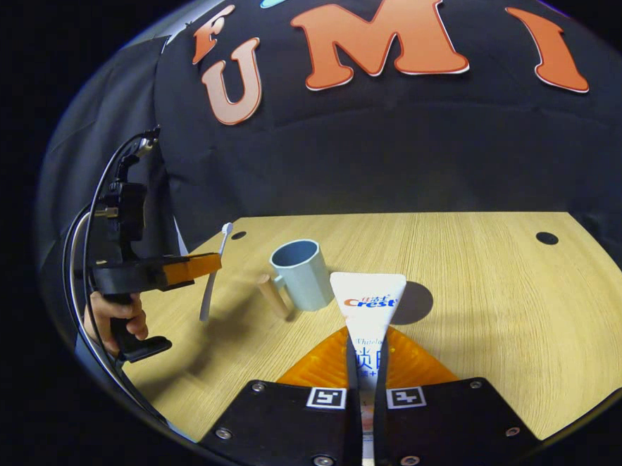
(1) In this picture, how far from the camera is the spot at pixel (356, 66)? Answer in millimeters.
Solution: around 334 millimeters
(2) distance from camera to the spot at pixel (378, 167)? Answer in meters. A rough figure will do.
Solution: around 0.48 meters
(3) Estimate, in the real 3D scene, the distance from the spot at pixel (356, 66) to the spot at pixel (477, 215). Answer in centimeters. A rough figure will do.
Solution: around 46 centimeters
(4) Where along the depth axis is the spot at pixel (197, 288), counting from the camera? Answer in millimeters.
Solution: around 467 millimeters
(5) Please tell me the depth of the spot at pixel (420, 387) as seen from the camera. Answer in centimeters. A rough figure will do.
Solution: around 6 centimeters
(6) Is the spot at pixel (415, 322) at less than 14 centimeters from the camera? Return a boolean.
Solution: false
